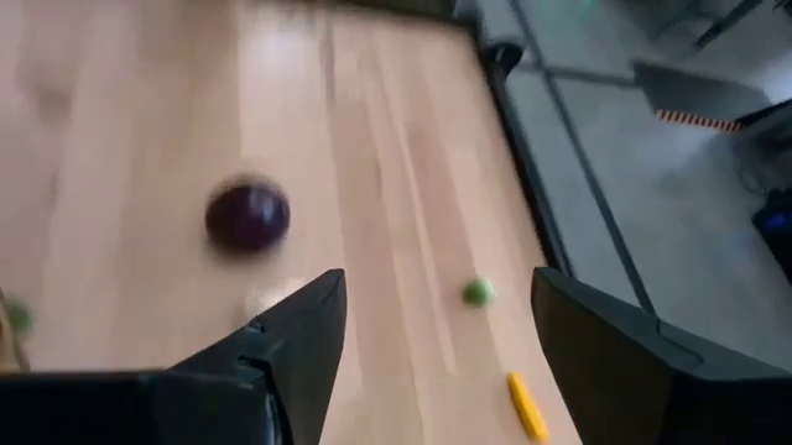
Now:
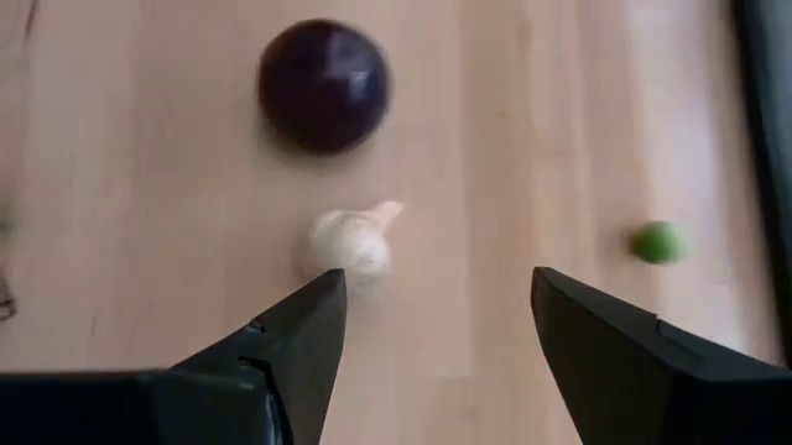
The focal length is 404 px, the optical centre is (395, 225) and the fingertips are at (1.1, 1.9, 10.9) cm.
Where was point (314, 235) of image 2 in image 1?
[246, 303]
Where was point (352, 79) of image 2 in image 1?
[264, 213]
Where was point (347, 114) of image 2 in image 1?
[262, 231]
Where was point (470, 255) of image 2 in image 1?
[355, 313]
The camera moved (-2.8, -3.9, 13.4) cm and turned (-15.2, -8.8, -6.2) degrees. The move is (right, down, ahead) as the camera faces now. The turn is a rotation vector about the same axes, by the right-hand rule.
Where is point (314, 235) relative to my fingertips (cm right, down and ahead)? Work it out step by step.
Match in image 1: (246, 303)
Lens distortion: small
With the camera's turn undone = (246, 303) rotated by (15.2, 8.8, 6.2) degrees = (313, 181)
Shift in y = 181 - 235 = -54 px
Pixels from centre = 181 - 225 = -44 px
Depth = (focal length * move down - pixels from centre * move ahead) / shift = (404 * (-3.9) - (-44) * 13.4) / (-54) = (-1575.6 - (-589.6)) / (-54) = -986 / (-54) = 18.3 cm
Right of the camera = (x - centre x) * depth / focal length = (314 - 395) * 18.3 / 404 = -3.7 cm
Down from the camera = (y - centre y) * depth / focal length = (235 - 225) * 18.3 / 404 = 0.5 cm
Offset = (right, down, depth) - fingertips = (-3.7, 0.5, 18.3) - (1.1, 1.9, 10.9) = (-4.8, -1.4, 7.4) cm
Would the fingertips close on that exact spot? no
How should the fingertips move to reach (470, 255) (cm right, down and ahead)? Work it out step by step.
Match in image 1: (355, 313)
Lens distortion: small
With the camera's turn undone = (355, 313) rotated by (15.2, 8.8, 6.2) degrees = (414, 203)
Shift in x = 414 - 470 = -56 px
Pixels from centre = 414 - 395 = 19 px
Depth = (focal length * move right - pixels from centre * move ahead) / shift = (404 * (-2.8) - 19 * 13.4) / (-56) = (-1131.2 - 254.6) / (-56) = -1385.8 / (-56) = 24.7 cm
Right of the camera = (x - centre x) * depth / focal length = (470 - 395) * 24.7 / 404 = 4.6 cm
Down from the camera = (y - centre y) * depth / focal length = (255 - 225) * 24.7 / 404 = 1.8 cm
Offset = (right, down, depth) - fingertips = (4.6, 1.8, 24.7) - (1.1, 1.9, 10.9) = (3.5, -0.1, 13.8) cm
Would the fingertips close on that exact spot? no
